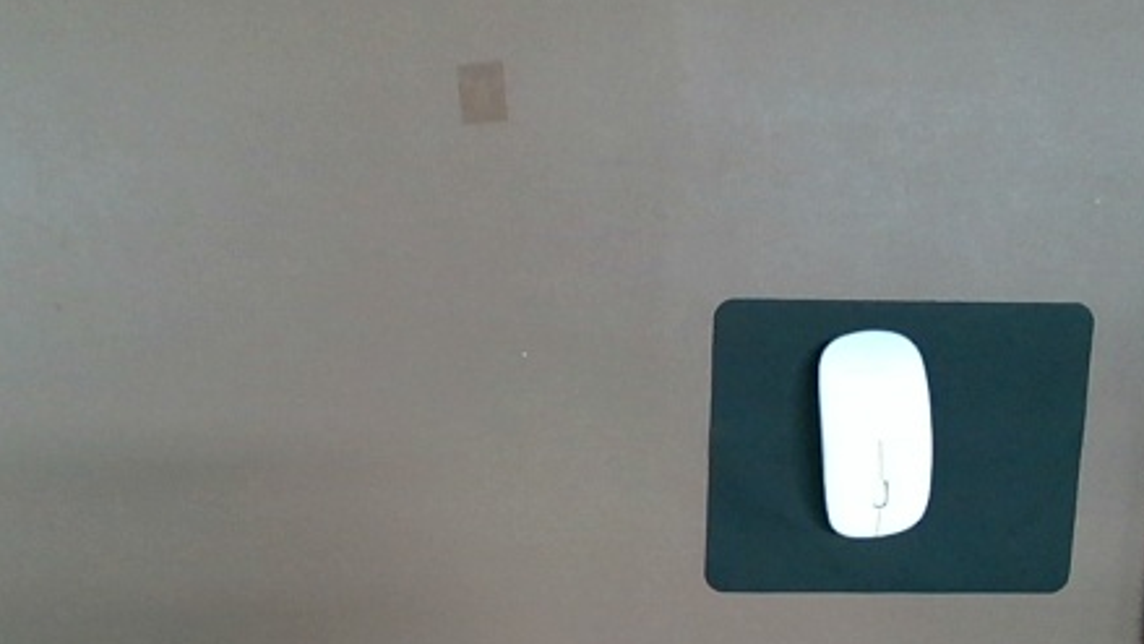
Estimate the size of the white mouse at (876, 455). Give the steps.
Actual size ~ 11.0 cm
Opposite edges: (869, 332), (882, 535)
Apparent size = sqrt((882 - 869)**2 + (535 - 332)**2) = 203 px
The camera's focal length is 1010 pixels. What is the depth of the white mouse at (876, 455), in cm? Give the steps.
Depth = focal length * actual size / apparent size = 1010 * 11.0 / 203 = 54.7 cm
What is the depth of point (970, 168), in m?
0.53
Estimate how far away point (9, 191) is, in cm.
52.5
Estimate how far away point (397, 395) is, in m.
0.55
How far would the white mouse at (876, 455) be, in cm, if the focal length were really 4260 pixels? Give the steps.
Depth = focal length * actual size / apparent size = 4260 * 11.0 / 203 = 230.8 cm
